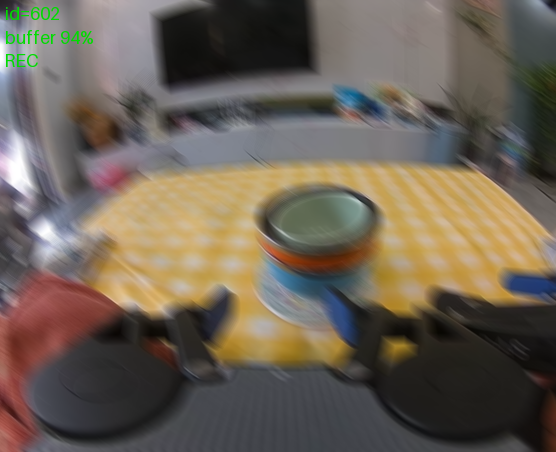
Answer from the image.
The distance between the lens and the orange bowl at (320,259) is 0.23 m.
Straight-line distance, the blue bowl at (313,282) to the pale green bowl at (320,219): 0.08 m.
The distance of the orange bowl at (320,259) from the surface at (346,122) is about 1.76 m.
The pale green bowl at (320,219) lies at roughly 0.29 m from the camera.
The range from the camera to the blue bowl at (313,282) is 0.24 m.
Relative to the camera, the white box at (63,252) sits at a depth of 0.35 m.
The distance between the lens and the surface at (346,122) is 1.72 m.
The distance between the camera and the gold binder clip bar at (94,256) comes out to 0.39 m.
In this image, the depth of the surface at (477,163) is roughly 1.83 m.
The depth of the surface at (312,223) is 0.29 m.
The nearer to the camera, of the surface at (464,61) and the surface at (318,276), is the surface at (318,276).
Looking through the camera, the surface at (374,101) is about 1.75 m away.
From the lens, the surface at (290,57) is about 1.57 m away.
